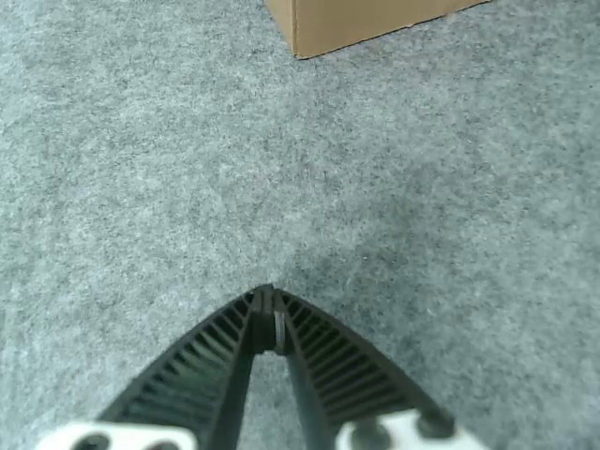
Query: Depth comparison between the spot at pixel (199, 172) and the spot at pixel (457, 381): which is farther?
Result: spot at pixel (199, 172)
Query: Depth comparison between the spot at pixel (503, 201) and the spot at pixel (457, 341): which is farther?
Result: spot at pixel (503, 201)
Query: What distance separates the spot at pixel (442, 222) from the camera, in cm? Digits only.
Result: 18.6
